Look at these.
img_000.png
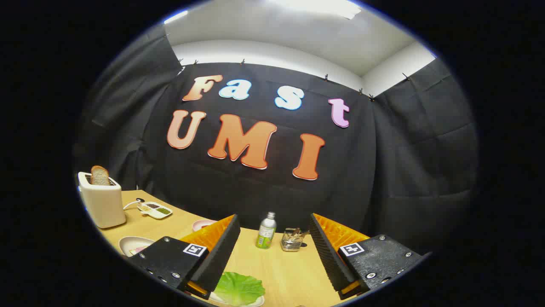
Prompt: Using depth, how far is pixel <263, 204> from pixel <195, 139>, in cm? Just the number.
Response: 63.6

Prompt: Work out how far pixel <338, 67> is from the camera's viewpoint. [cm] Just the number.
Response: 124.0

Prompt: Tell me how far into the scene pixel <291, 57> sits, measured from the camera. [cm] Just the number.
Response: 116.1

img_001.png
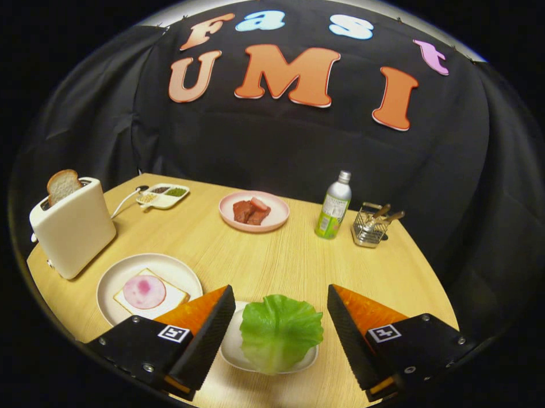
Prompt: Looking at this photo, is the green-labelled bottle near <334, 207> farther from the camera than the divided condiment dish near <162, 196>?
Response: no

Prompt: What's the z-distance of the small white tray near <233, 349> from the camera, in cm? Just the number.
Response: 17.1

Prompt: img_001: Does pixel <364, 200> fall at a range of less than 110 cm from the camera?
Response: yes

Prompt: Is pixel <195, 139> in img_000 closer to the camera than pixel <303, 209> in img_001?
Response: no

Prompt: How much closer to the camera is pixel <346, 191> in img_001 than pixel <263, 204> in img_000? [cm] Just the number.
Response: 36.3

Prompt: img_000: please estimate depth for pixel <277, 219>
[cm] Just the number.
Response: 74.6

